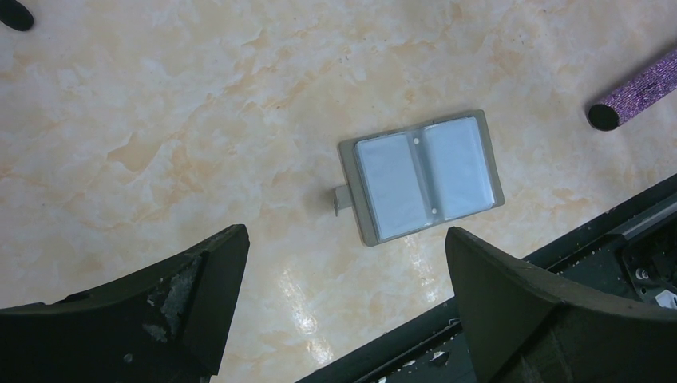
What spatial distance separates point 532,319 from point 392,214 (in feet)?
0.829

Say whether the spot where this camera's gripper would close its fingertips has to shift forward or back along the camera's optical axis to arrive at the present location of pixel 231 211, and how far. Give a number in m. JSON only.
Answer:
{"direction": "forward", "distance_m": 0.159}

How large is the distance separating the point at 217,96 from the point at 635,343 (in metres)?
0.322

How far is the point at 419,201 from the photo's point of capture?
34.0 centimetres

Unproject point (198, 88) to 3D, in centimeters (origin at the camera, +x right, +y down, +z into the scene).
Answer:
(-13.0, -9.2, 30.6)

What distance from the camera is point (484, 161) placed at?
0.357 metres

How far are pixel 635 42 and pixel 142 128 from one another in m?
0.572

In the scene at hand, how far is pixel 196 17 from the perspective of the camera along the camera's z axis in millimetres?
309

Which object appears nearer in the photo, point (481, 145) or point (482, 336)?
point (482, 336)

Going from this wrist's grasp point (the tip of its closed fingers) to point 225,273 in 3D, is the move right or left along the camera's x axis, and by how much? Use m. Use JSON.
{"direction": "left", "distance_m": 0.043}

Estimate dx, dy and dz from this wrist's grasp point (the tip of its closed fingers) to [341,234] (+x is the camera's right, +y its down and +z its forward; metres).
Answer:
(-0.003, 0.022, 0.181)

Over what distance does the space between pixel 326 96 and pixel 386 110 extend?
6.1cm

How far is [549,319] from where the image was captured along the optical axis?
0.073m

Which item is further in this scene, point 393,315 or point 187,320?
point 393,315

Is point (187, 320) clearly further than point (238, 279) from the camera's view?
No

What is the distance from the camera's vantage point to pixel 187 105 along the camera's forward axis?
30.4cm

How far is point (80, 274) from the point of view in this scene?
0.278 meters

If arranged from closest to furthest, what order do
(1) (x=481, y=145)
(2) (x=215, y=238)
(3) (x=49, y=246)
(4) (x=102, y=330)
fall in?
1. (4) (x=102, y=330)
2. (2) (x=215, y=238)
3. (3) (x=49, y=246)
4. (1) (x=481, y=145)

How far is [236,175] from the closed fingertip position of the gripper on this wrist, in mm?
191

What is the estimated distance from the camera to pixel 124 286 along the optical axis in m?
0.082

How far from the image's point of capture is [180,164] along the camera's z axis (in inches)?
11.81

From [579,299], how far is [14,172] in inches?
14.61

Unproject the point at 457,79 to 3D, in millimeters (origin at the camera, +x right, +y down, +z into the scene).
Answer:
(122, -120, 368)

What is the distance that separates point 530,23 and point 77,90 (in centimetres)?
46.4

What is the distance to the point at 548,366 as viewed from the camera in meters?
0.073

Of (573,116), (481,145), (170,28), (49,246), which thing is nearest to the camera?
(49,246)

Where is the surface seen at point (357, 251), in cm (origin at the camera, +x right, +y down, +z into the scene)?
(1.3, 5.8, 33.3)
